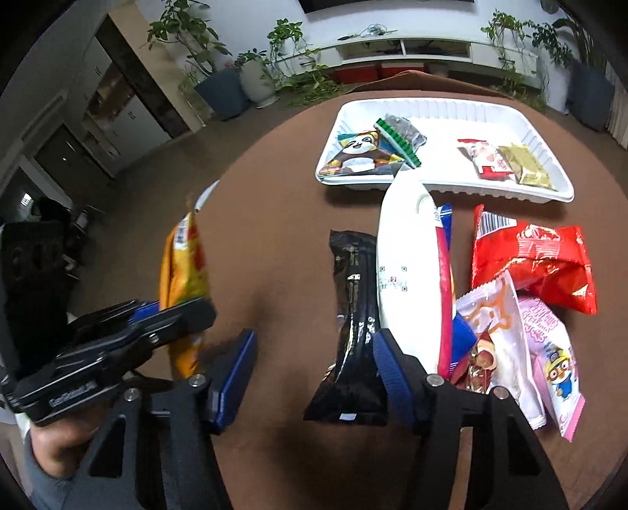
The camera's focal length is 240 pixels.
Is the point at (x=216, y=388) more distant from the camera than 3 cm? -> Yes.
